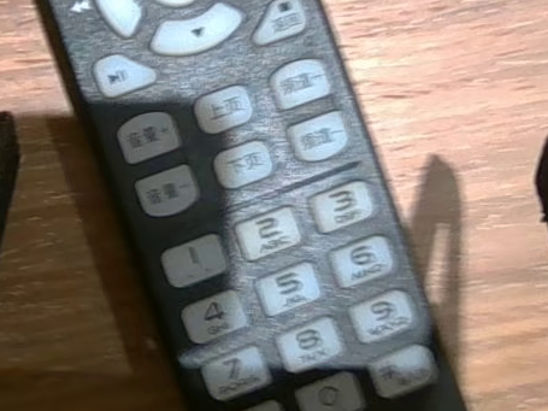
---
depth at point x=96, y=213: 15.7 centimetres.
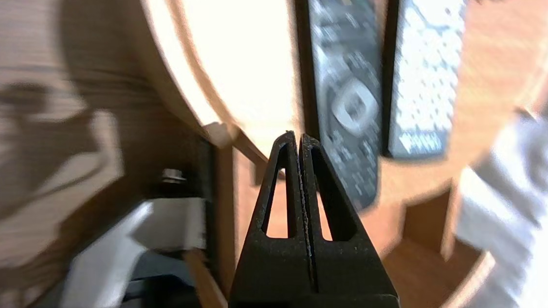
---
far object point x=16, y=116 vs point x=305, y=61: Point x=16, y=116.
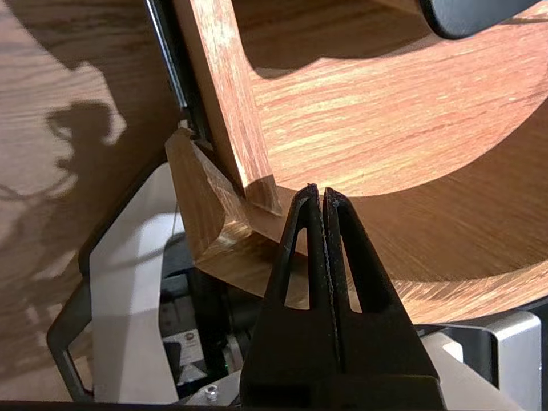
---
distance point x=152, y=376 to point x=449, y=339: 41.1 centimetres.
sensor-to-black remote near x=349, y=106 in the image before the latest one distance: 19.7 centimetres.
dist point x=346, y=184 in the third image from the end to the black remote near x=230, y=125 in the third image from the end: 2.5 centimetres.
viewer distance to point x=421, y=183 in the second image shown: 26.7 centimetres.
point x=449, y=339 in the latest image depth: 32.0 centimetres.
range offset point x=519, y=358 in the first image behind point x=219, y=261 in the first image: 3.0 centimetres.
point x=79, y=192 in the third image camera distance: 66.6 centimetres.
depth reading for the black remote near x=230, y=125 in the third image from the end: 14.7 centimetres.
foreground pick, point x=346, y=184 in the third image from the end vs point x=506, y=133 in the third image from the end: Point x=346, y=184 in the third image from the end.
